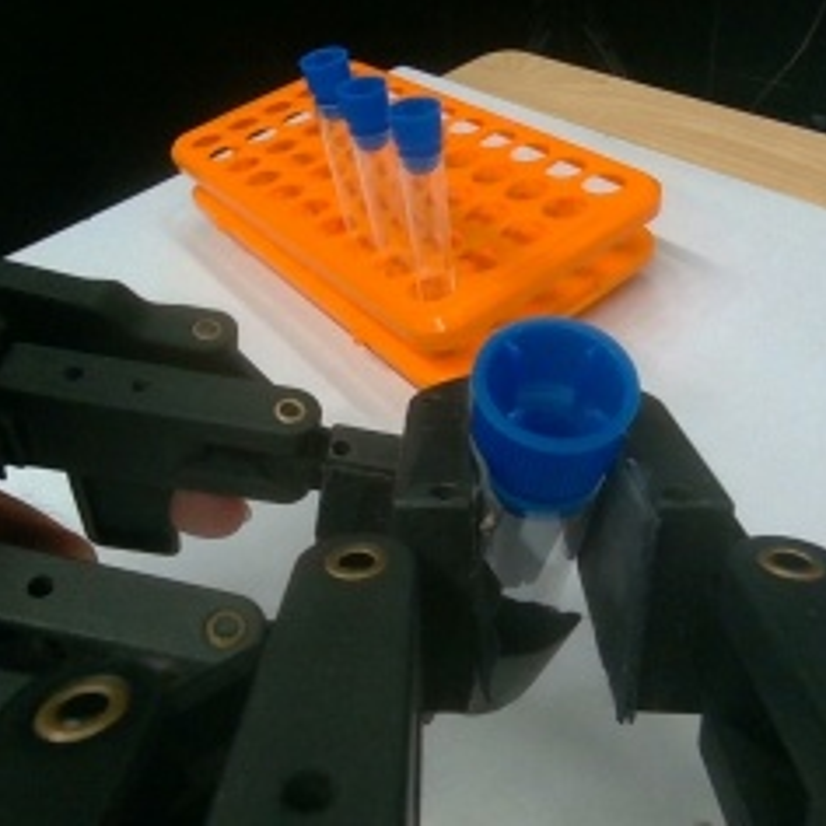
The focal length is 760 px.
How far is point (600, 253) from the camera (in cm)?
31.6
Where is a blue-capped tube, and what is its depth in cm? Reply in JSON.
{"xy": [414, 117], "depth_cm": 22.7}
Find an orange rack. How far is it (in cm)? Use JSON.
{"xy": [554, 204], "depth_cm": 30.7}
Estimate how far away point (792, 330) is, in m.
0.30
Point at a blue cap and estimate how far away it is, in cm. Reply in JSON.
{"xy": [554, 383], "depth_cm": 8.8}
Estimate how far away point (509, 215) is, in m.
0.30
